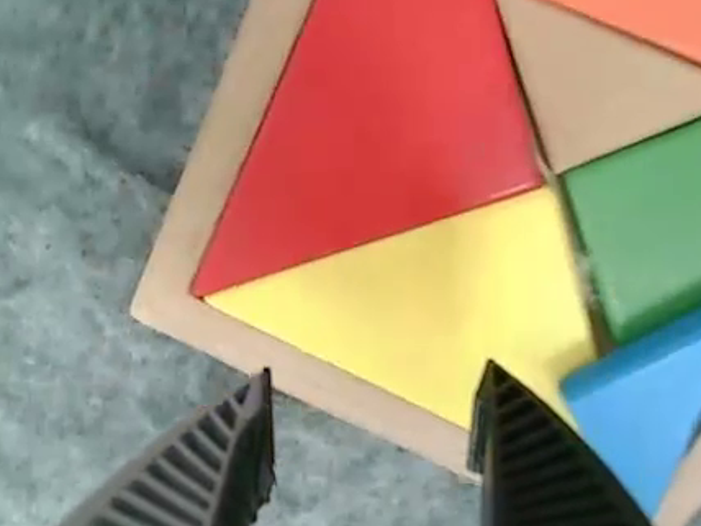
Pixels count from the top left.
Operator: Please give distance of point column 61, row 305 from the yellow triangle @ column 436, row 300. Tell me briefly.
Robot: About 7.3cm apart.
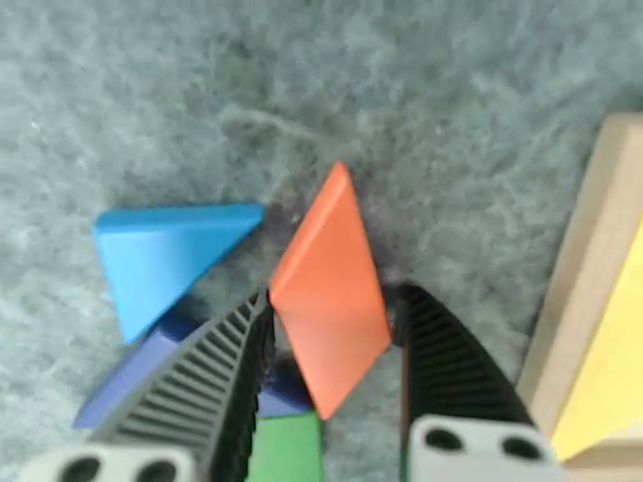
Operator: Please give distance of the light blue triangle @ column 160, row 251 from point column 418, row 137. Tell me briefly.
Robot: About 6.0cm apart.
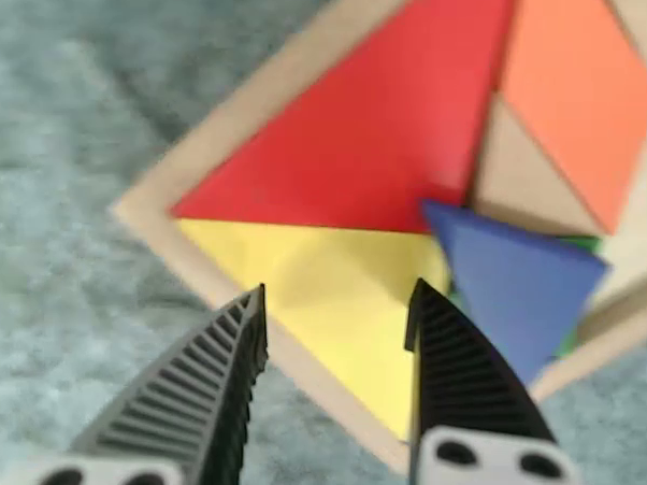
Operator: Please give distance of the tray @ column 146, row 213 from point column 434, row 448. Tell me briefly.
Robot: About 7.3cm apart.
